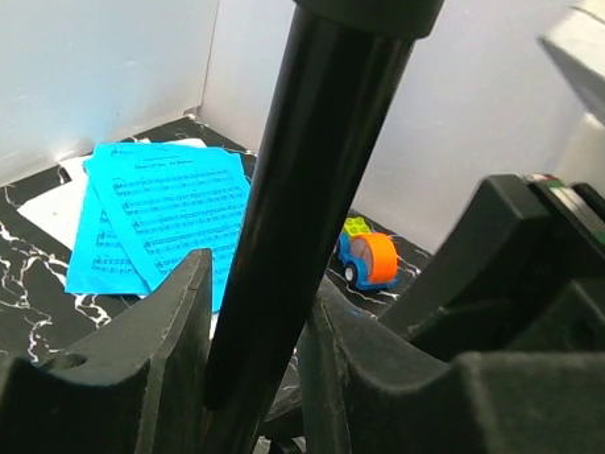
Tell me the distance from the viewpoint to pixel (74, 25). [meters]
That's 0.581 m.

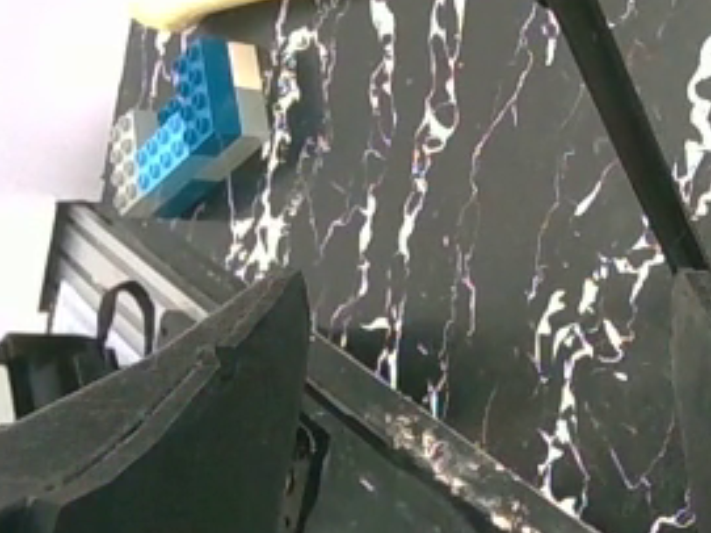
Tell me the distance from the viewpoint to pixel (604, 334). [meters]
That's 0.409 m.

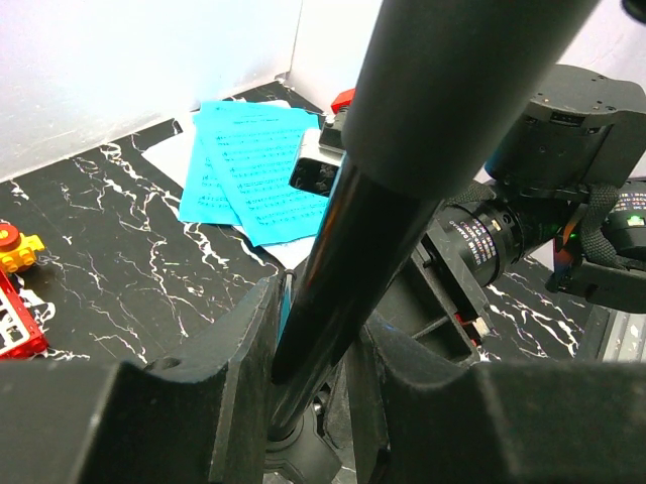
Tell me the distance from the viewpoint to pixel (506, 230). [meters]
That's 0.233 m.

